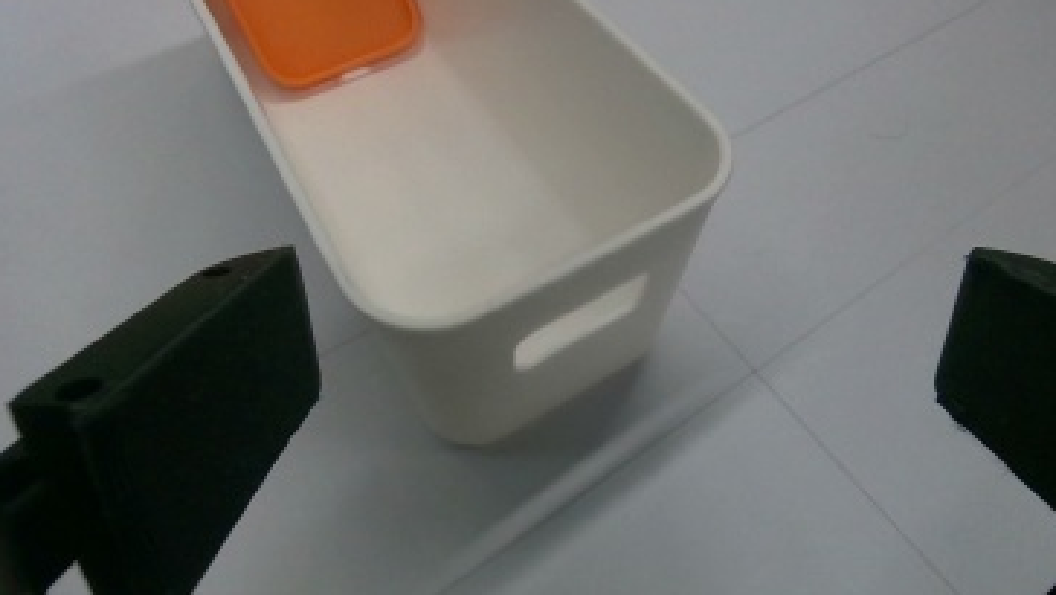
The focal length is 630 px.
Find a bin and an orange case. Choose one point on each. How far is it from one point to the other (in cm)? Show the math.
Bin: at (503, 163), depth ≈ 27.0 cm
Orange case: at (326, 24), depth ≈ 28.2 cm
Difference in the image plane ≈ 10.5 cm
Depth difference = 28.2 − 27.0 = 1.2 cm
Distance = √(difference in the image plane² + depth difference²) = √(10.5² + 1.2²) = 10.6 cm
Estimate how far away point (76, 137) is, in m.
0.270
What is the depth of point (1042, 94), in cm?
31.0
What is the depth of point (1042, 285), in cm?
7.4
